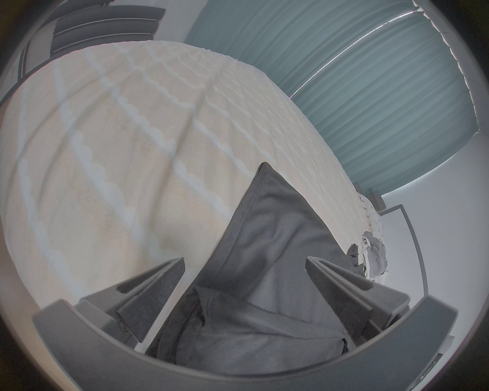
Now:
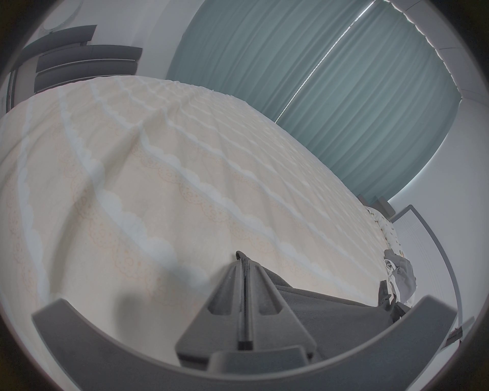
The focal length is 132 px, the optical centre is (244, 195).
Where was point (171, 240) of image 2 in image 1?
[230, 148]
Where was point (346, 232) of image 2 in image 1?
[328, 193]
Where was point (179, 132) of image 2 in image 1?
[223, 96]
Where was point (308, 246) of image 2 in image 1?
[296, 181]
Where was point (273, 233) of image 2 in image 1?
[276, 164]
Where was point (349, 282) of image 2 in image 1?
[322, 219]
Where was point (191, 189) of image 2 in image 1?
[237, 130]
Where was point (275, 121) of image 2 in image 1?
[290, 97]
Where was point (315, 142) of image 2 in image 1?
[324, 124]
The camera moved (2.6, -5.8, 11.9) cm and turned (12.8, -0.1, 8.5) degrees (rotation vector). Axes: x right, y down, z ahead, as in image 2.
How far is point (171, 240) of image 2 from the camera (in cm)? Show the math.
Same point in image 1: (230, 148)
Lens distortion: too large to triangulate
Depth ≈ 8.7 cm
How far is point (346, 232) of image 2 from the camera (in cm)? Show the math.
Same point in image 1: (328, 193)
Lens distortion: too large to triangulate
Depth ≈ 29.2 cm
